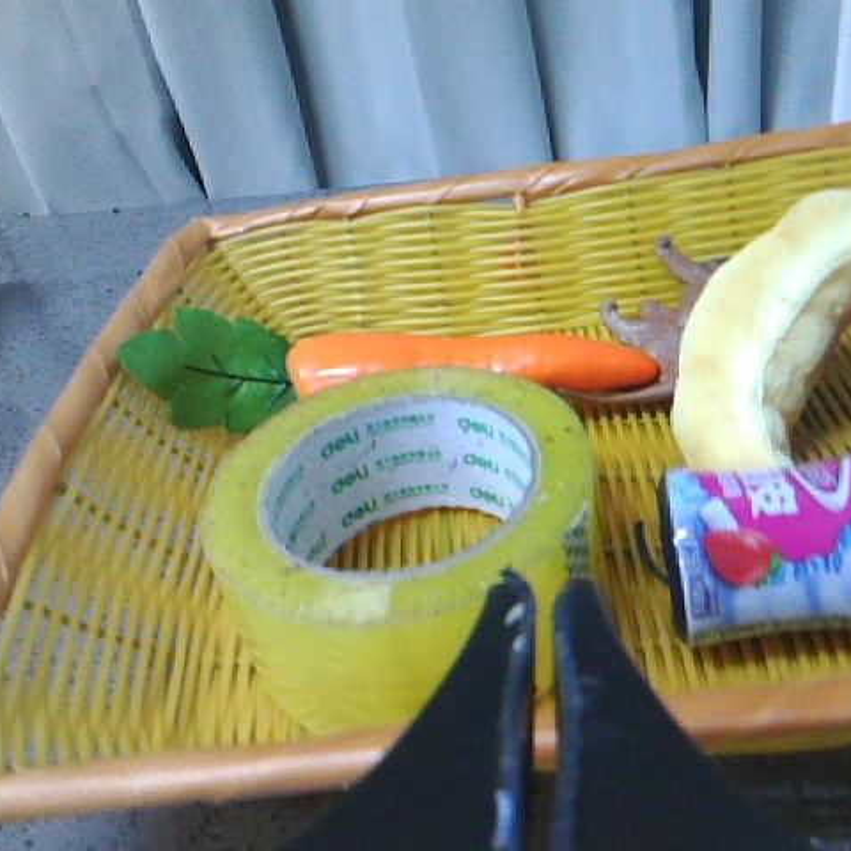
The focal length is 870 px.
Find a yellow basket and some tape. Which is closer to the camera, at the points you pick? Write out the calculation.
Yellow basket: at (123, 695), depth ~ 23.7 cm
Tape: at (351, 648), depth ~ 20.8 cm
Depths: 20.8 < 23.7
Answer: tape
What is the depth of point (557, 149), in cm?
60.1
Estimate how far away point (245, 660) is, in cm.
26.5
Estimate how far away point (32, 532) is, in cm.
24.3
